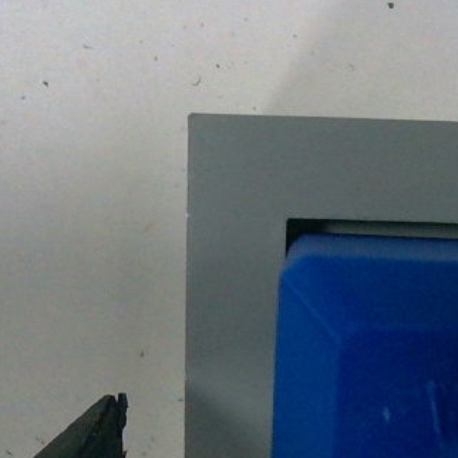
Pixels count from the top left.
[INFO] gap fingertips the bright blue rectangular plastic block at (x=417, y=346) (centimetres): 4.6
